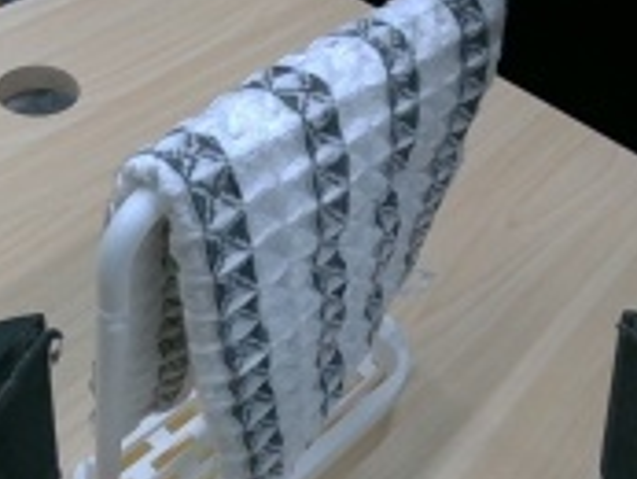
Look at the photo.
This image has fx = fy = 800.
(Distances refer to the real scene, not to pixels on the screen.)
The spot at <362, 351> and the spot at <579, 101> sit about 95.6 cm from each other.
The z-distance from the camera to the spot at <230, 418> is 19.4 cm.
Looking at the spot at <82, 469> and the spot at <101, 97>, what sits nearer the lens is the spot at <82, 469>.
In this image, the depth of the spot at <362, 351> is roughly 26.0 cm.
Measured from the camera, the spot at <428, 315> is 40.9 cm away.
